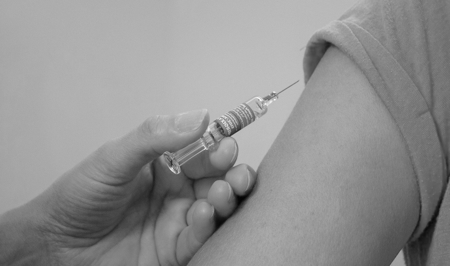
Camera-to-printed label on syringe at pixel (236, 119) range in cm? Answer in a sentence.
The range from the camera to the printed label on syringe at pixel (236, 119) is 21.2 cm.
